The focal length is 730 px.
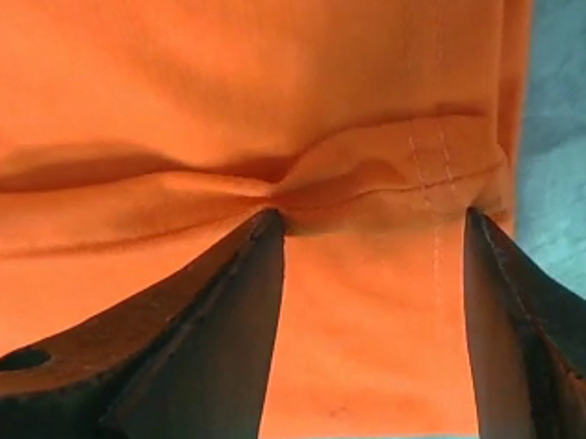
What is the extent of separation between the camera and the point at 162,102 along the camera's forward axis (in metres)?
0.15

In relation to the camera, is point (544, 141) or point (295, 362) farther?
point (295, 362)

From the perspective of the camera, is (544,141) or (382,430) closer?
(544,141)

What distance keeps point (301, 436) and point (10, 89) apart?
13.1 cm

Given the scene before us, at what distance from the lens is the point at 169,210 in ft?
0.53

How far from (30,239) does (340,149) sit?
74 millimetres

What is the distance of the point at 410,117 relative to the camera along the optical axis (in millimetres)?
144

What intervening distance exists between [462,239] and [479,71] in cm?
4.5

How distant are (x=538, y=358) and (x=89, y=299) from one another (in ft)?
0.44

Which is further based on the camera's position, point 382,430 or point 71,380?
point 382,430

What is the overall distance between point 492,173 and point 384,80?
0.03 meters

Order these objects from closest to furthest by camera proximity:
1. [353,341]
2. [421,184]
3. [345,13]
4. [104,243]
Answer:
[345,13] < [421,184] < [104,243] < [353,341]

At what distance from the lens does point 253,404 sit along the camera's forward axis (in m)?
0.13

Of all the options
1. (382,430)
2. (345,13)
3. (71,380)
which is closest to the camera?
(71,380)

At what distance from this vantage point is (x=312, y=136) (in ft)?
0.49

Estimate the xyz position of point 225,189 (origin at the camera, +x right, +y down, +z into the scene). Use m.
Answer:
(-0.014, -0.007, 0.158)

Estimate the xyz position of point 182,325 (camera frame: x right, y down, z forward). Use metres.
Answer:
(-0.013, 0.013, 0.094)

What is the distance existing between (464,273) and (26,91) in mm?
97

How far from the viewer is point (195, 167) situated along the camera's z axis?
0.16 m

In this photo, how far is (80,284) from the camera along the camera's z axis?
0.18 m

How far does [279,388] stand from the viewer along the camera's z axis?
20.7 cm

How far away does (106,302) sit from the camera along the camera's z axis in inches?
7.45

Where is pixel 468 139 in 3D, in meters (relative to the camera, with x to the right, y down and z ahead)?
(0.035, -0.016, 0.143)
